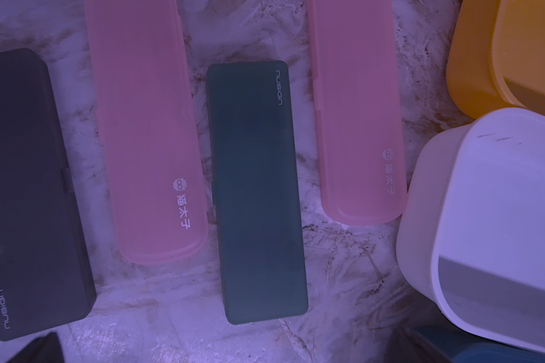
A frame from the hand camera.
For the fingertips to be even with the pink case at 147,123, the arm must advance 19.2 centimeters.
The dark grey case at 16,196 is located 21.7 centimeters from the end effector's fingertips.
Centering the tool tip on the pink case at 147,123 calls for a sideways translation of 6.3 centimeters to the left.
